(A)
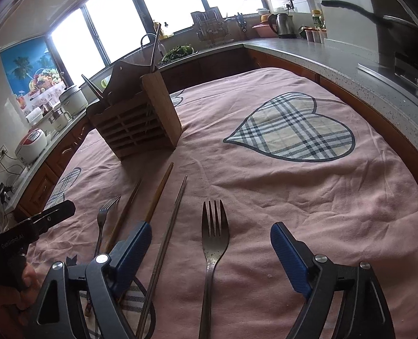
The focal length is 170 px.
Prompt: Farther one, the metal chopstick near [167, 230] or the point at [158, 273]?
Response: The metal chopstick near [167, 230].

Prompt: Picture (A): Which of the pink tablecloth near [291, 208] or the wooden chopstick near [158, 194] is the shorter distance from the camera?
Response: The pink tablecloth.

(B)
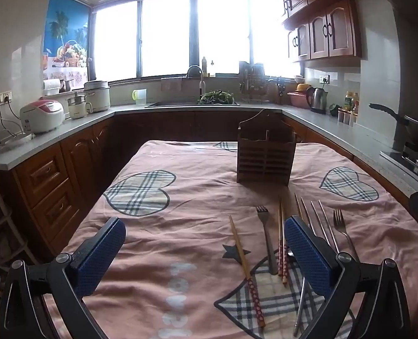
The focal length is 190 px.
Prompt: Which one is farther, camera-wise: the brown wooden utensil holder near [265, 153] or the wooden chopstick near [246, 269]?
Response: The brown wooden utensil holder.

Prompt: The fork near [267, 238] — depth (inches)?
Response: 12.3 in.

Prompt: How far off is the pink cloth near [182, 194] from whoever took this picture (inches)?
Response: 17.1 in.

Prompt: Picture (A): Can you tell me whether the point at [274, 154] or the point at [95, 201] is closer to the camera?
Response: The point at [274, 154].

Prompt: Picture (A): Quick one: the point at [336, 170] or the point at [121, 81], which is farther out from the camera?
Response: The point at [121, 81].

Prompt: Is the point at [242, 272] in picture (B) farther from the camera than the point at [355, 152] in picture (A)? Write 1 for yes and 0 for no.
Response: 1

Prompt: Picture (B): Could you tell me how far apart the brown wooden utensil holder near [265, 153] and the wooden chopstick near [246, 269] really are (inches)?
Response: 11.3 in.

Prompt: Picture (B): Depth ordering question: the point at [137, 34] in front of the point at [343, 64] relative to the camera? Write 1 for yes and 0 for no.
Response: 0

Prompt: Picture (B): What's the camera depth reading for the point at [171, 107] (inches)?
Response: 58.0 in.

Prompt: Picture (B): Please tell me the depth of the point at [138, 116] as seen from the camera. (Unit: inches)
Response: 58.7 in.

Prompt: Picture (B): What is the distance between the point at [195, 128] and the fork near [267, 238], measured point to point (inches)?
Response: 52.2 in.

